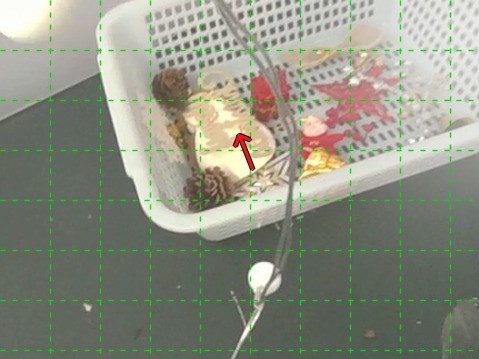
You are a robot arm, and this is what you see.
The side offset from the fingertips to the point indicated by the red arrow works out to 3 centimetres right.
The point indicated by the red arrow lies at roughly 50 centimetres from the camera.
